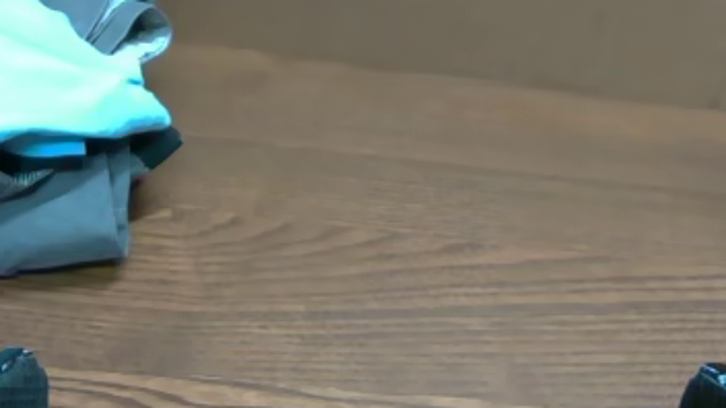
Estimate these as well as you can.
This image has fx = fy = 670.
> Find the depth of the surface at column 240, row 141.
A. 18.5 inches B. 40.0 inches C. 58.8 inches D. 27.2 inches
A
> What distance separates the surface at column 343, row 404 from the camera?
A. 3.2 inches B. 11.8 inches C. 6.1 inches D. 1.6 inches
B
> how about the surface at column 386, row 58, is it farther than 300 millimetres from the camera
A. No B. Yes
B
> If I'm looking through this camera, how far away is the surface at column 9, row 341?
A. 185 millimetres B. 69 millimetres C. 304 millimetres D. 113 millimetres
C
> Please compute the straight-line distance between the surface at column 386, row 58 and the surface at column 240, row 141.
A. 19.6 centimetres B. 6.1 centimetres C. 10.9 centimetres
A
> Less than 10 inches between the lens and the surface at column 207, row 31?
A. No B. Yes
A
